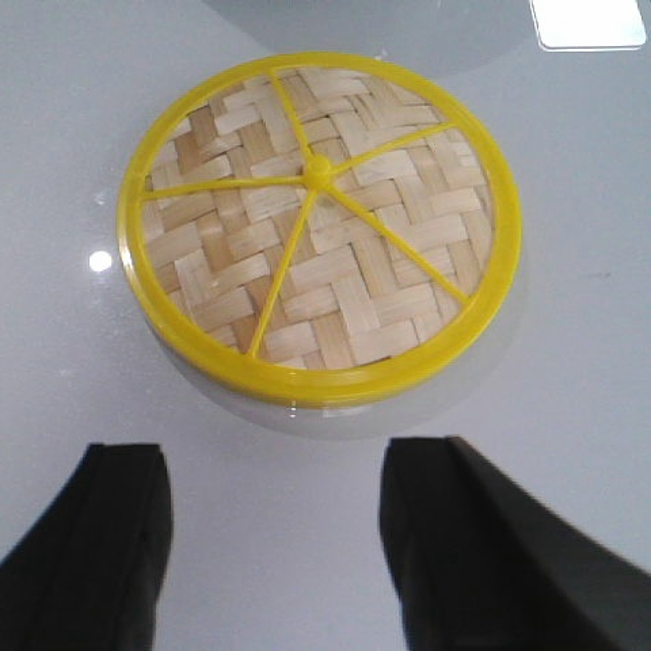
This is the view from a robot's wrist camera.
Does the woven lid seen at <319, 213> have a width larger than 3 inches? True or false?
true

In this picture, how far from the camera is the woven lid seen at <319, 213>? A rough figure will do. Don't use digits.
fourteen inches

